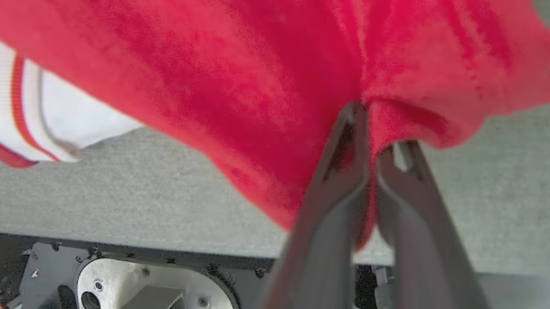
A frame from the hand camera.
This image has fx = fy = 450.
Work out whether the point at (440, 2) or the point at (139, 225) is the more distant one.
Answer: the point at (139, 225)
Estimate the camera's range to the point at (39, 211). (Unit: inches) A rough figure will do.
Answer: 8 inches
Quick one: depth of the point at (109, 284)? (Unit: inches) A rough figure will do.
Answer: 20 inches
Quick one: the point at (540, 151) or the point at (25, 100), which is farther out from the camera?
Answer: the point at (25, 100)
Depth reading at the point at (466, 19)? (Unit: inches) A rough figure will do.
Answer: 4 inches
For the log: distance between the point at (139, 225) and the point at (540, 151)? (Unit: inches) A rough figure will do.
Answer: 6 inches
